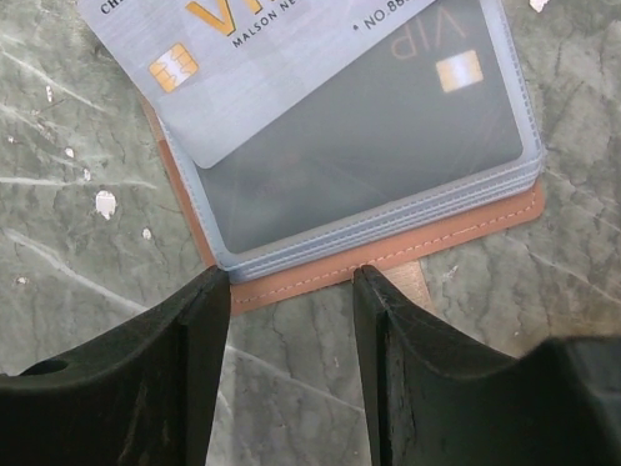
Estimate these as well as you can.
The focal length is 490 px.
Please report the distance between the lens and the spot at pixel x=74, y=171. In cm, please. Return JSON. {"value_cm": 14.8}
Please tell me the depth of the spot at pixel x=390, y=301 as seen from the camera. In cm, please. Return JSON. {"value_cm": 10.8}
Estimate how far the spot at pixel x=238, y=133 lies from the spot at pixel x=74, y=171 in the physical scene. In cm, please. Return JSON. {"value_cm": 5.6}
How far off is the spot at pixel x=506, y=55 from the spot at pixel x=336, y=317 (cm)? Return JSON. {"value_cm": 9.1}
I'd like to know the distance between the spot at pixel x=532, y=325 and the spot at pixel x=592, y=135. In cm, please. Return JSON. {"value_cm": 6.2}
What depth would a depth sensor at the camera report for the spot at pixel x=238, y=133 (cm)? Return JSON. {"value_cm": 13.1}
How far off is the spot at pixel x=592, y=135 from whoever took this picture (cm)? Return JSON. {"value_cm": 14.6}
